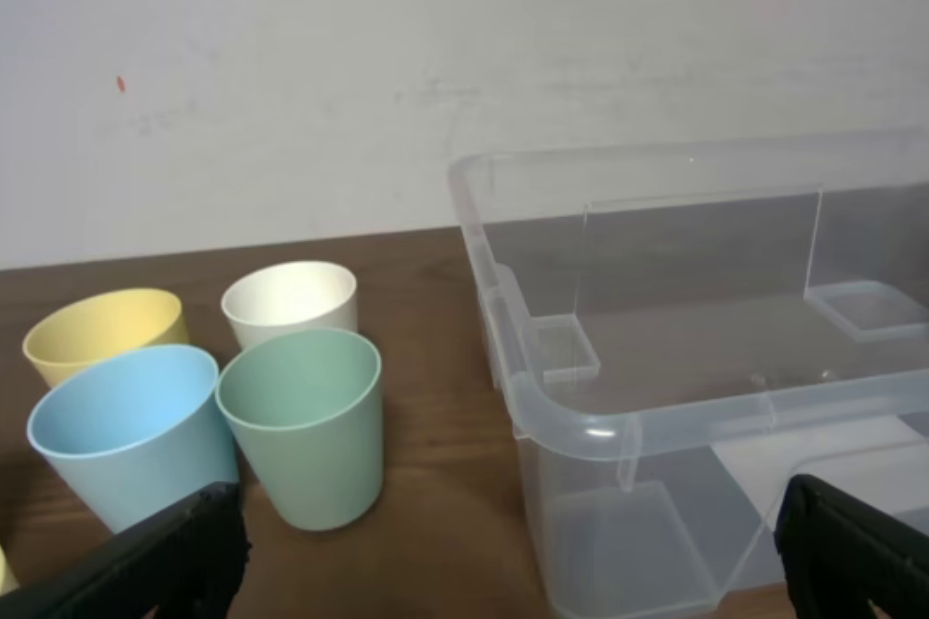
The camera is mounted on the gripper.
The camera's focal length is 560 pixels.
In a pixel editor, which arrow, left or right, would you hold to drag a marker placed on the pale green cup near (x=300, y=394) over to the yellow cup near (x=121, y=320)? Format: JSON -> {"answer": "left"}
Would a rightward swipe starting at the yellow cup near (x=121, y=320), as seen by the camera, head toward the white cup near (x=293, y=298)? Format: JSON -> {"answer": "yes"}
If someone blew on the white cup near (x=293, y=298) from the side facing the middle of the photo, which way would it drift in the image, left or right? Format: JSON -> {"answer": "left"}
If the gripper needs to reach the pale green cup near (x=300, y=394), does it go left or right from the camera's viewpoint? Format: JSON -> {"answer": "left"}
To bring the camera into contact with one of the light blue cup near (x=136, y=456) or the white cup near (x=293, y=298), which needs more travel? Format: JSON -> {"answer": "the white cup"}
